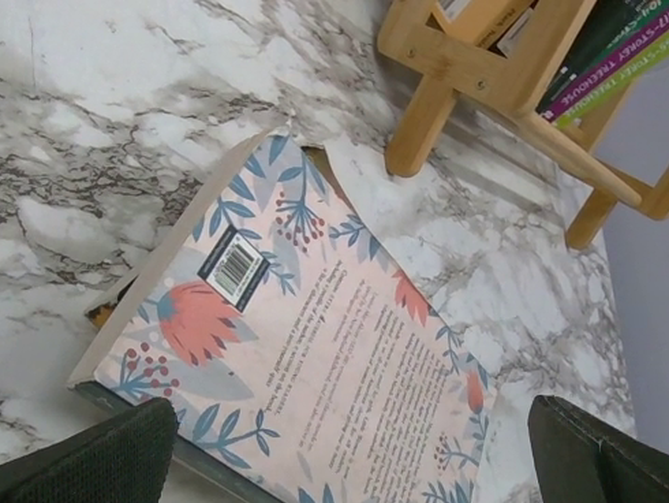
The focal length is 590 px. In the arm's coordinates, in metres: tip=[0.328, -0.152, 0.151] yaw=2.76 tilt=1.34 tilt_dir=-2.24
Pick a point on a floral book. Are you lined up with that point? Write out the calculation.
Floral book: pixel (271, 327)
Spot straight below the gripper: (89, 457)
Gap right in the picture ≈ 0.034 m
Gap up in the picture ≈ 0.048 m
Picture right, in the arm's axes = (cos(yaw), sin(yaw)) = (cos(2.76), sin(2.76)) = (-0.928, 0.372)
Picture up, in the arm's axes = (-sin(yaw), cos(yaw)) = (-0.372, -0.928)
Move = gap right × picture right + gap up × picture up = 0.034 × (-0.928, 0.372) + 0.048 × (-0.372, -0.928) = (-0.049, -0.032) m
Target = tip + move = (0.328, -0.152) + (-0.049, -0.032) = (0.279, -0.184) m
Length of the move = √((-0.049)² + (-0.032)²) = 0.059 m
Lined up (within 0.02 m)? 0.059 ≥ 0.02, so no
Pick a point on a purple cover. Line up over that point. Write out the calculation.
Purple cover: pixel (653, 30)
Spot straight below the gripper: (89, 457)
Gap right in the picture ≈ 0.285 m
Gap up in the picture ≈ 0.324 m
Picture right, in the arm's axes = (cos(yaw), sin(yaw)) = (cos(2.76), sin(2.76)) = (-0.928, 0.372)
Picture up, in the arm's axes = (-sin(yaw), cos(yaw)) = (-0.372, -0.928)
Move = gap right × picture right + gap up × picture up = 0.285 × (-0.928, 0.372) + 0.324 × (-0.372, -0.928) = (-0.385, -0.195) m
Target = tip + move = (0.328, -0.152) + (-0.385, -0.195) = (-0.057, -0.347) m
Length of the move = √((-0.385)² + (-0.195)²) = 0.432 m
Lined up before moving (within 0.02 m)? 0.432 ≥ 0.02, so no
